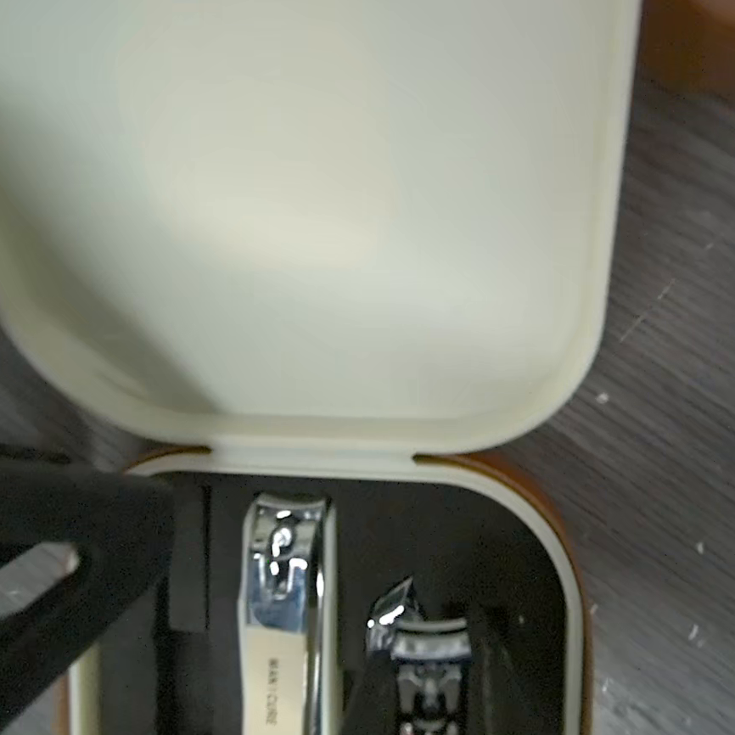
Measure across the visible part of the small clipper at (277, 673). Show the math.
Actual size ≈ 1.8 cm
Opposite edges: (241, 673), (329, 673)
Apparent size = 329 - 241 = 88 px
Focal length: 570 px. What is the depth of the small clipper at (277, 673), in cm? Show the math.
Distance from the camera = focal length * actual size / apparent size = 570 * 1.8 / 88 = 11.7 cm
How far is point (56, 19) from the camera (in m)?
0.073
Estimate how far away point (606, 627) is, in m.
0.125
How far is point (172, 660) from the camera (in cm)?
12.1
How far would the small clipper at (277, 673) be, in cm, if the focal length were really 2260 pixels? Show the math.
Distance from the camera = focal length * actual size / apparent size = 2260 * 1.8 / 88 = 46.2 cm
